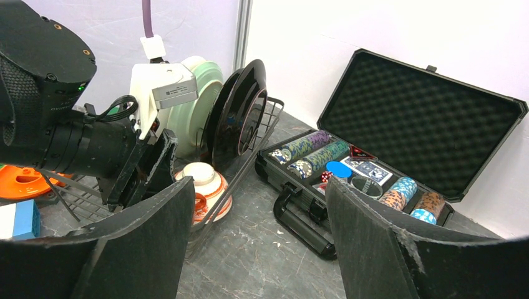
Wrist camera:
Operator: Relative to the white-and-blue block seen at [19, 214], does the gripper go away from or toward it when sliding slightly right in the camera's view?
Robot: away from
Operator: Reading the camera's view from left to right, is the gripper reached after the white-and-blue block seen at [19, 214]?
Robot: yes
